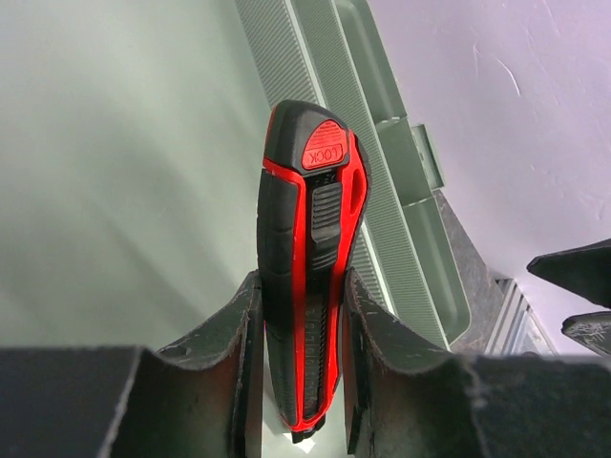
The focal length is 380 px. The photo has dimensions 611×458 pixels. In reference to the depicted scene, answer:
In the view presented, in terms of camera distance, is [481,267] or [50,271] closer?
[50,271]

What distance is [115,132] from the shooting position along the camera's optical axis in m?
0.166

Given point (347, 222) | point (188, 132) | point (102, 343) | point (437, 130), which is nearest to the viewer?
point (347, 222)

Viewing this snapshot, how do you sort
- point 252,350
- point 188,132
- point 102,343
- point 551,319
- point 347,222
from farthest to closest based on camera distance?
point 551,319 → point 188,132 → point 102,343 → point 347,222 → point 252,350

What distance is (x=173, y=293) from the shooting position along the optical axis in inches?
6.58

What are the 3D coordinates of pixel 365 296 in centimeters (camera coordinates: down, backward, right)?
(2.0, -11.3, 1.6)

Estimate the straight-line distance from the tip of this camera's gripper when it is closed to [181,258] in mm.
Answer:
62

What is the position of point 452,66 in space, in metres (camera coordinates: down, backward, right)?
(-0.253, -0.574, 0.218)

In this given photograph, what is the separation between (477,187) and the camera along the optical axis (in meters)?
0.669

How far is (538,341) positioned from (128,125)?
865 mm

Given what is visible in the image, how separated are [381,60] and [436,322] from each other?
0.311 metres

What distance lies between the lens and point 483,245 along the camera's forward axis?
73.8 cm

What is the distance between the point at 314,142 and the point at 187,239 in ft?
0.308

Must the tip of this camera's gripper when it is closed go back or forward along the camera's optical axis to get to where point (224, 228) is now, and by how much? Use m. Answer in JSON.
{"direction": "forward", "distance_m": 0.038}

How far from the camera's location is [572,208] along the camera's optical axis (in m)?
0.599

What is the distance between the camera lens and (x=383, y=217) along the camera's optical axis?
0.327 meters

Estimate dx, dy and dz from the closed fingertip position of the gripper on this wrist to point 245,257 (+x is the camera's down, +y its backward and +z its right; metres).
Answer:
(-0.006, -0.041, -0.031)

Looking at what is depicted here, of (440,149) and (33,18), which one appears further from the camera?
(440,149)

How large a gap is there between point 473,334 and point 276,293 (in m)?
0.607

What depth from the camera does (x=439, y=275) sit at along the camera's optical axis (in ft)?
1.493

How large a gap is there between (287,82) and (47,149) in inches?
4.64

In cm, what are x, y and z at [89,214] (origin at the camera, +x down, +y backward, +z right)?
(-0.7, -15.4, -9.2)

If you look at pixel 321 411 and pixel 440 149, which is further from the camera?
pixel 440 149

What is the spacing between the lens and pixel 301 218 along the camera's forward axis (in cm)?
11.4

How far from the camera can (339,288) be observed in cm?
13.6

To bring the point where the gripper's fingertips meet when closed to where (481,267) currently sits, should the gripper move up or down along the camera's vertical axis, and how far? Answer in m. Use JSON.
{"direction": "down", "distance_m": 0.051}

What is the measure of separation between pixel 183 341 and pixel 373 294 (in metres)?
0.262
